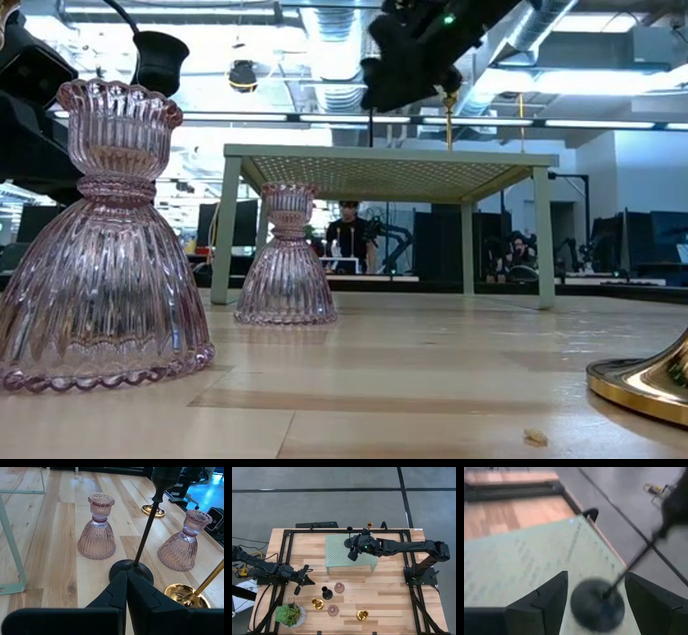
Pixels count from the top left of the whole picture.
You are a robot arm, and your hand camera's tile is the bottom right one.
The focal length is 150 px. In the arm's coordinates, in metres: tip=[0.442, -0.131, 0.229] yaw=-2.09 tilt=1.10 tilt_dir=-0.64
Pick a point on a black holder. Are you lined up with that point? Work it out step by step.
Black holder: pixel (597, 603)
Where the gripper would land if lowered vertically: (573, 616)
Error right in the picture ≈ 0.025 m
Error up in the picture ≈ 0.012 m
Picture right, in the arm's axes = (cos(yaw), sin(yaw)) = (cos(-2.09), sin(-2.09)) = (-0.496, -0.868)
Picture up, in the arm's axes = (-sin(yaw), cos(yaw)) = (0.868, -0.496)
Move = error right × picture right + error up × picture up = 0.025 × (-0.496, -0.868) + 0.012 × (0.868, -0.496) = (-0.002, -0.028) m
New position = tip + move = (0.442, -0.131) + (-0.002, -0.028) = (0.440, -0.159) m
Length of the move = √((-0.002)² + (-0.028)²) = 0.028 m
Lined up (within 0.02 m)? 0.028 ≥ 0.02, so no
